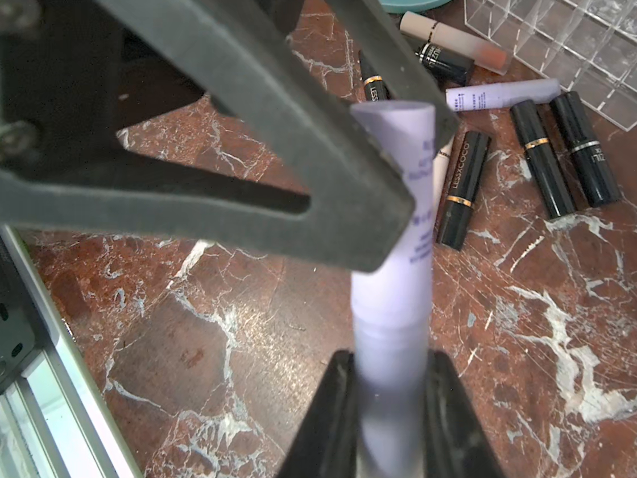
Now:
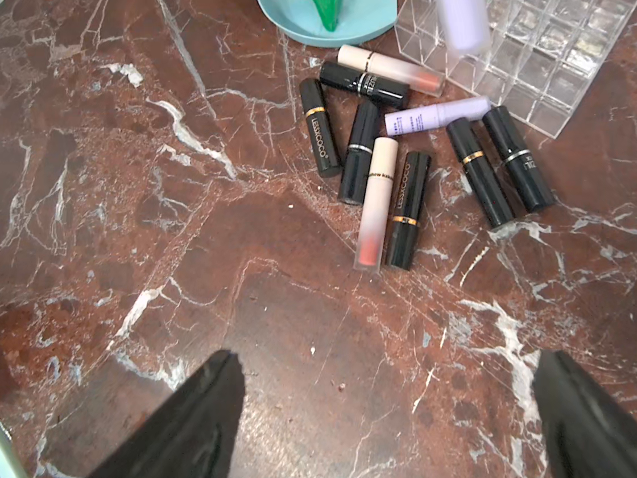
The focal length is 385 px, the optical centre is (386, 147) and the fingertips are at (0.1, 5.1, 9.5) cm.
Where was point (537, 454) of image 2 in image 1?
[575, 444]
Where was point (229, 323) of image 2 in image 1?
[280, 279]
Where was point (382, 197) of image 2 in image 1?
[437, 174]
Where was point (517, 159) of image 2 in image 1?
[585, 150]
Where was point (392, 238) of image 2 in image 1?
[445, 216]
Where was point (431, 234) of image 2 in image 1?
[484, 216]
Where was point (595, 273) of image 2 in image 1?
out of view
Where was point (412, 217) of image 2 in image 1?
[467, 197]
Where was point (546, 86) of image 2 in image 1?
[625, 73]
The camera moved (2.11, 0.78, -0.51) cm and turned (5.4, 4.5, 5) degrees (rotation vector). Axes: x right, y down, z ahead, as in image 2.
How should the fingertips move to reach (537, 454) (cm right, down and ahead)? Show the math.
Match in image 1: (575, 444)
Lens distortion: small
Corrected for the turn = (575, 444) rotated by (-5.4, -4.5, -5) degrees = (579, 475)
Parallax in x = 579 − 537 = 42 px
Pixels from centre = 579 − 386 = 193 px
Depth = (focal length × move right − pixels from centre × move ahead) ÷ parallax = (385 × 2.11 − 193 × (-0.51)) ÷ 42 = (812.35 − (-98.43)) ÷ 42 = 910.78 ÷ 42 = 21.7 cm
Right of the camera ≈ 8.5 cm
Down from the camera ≈ 16.2 cm
From the fingertips = (right, down, depth) − fingertips = (8.5, 16.2, 21.7) − (0.1, 5.1, 9.5) = (8.4, 11.1, 12.2) cm
Is that point where the fingertips would close? no
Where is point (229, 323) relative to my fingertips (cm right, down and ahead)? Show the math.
Match in image 1: (280, 279)
Lens distortion: small
Corrected for the turn = (280, 279) rotated by (-5.4, -4.5, -5) degrees = (256, 336)
Parallax in x = 256 − 229 = 27 px
Pixels from centre = 256 − 386 = -130 px
Depth = (focal length × move right − pixels from centre × move ahead) ÷ parallax = (385 × 2.11 − (-130) × (-0.51)) ÷ 27 = (812.35 − 66.3) ÷ 27 = 746.05 ÷ 27 = 27.6 cm
Right of the camera ≈ -11.3 cm
Down from the camera ≈ 11.8 cm
From the fingertips = (right, down, depth) − fingertips = (-11.3, 11.8, 27.6) − (0.1, 5.1, 9.5) = (-11.4, 6.7, 18.1) cm
Is that point where the fingertips would close? no
